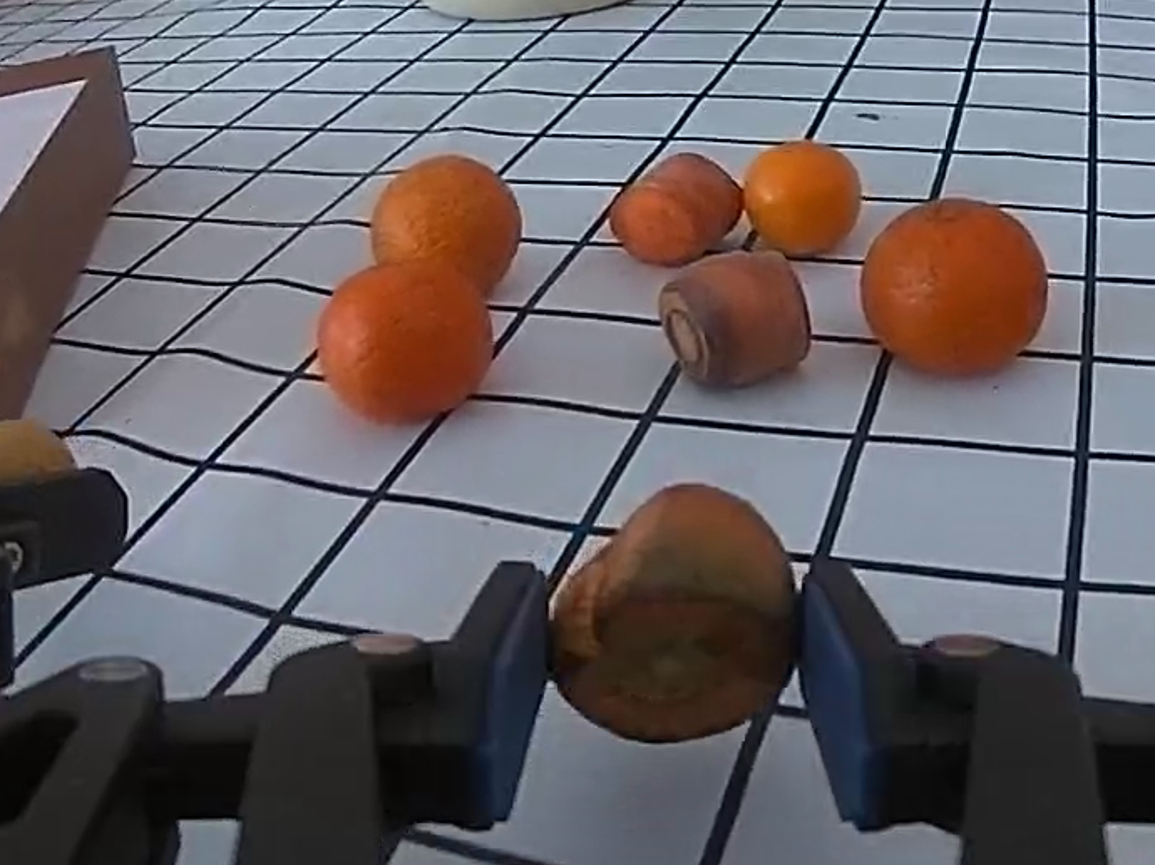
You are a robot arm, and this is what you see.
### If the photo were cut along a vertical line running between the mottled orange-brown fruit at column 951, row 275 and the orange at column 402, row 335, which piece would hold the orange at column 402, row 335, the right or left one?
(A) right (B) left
B

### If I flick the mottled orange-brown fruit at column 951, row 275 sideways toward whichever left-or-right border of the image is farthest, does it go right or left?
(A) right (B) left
B

